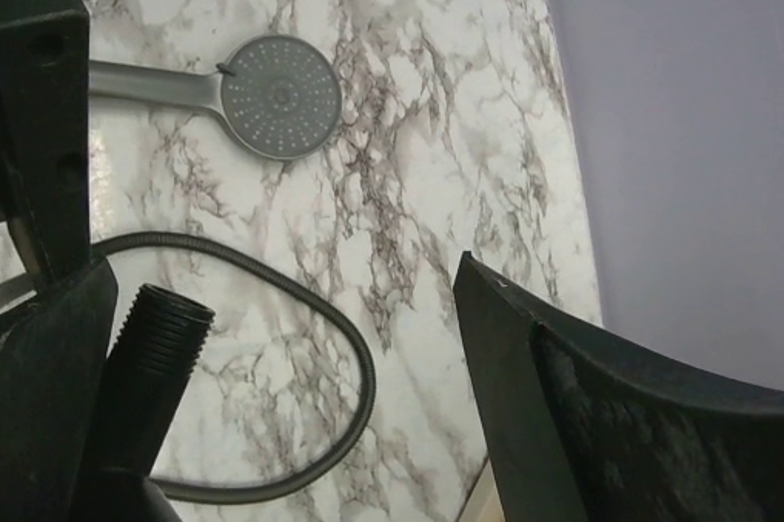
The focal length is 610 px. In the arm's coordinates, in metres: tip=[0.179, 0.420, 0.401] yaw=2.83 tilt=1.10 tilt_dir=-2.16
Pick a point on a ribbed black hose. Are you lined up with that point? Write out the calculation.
Ribbed black hose: pixel (241, 498)
Where the gripper would land if it went straight down: (75, 285)
Offset right in the image ≈ 0.140 m
Offset up in the image ≈ -0.182 m
Image right, in the arm's axes = (cos(yaw), sin(yaw)) = (cos(2.83), sin(2.83)) = (-0.952, 0.307)
Image up, in the arm's axes = (-sin(yaw), cos(yaw)) = (-0.307, -0.952)
Move = offset right × image right + offset up × image up = 0.140 × (-0.952, 0.307) + (-0.182) × (-0.307, -0.952) = (-0.077, 0.216) m
Goal = tip + move = (0.179, 0.420) + (-0.077, 0.216) = (0.102, 0.636) m
Distance to move = √((-0.077)² + 0.216²) = 0.229 m
Lined up (within 0.02 m)? 0.229 ≥ 0.02, so no
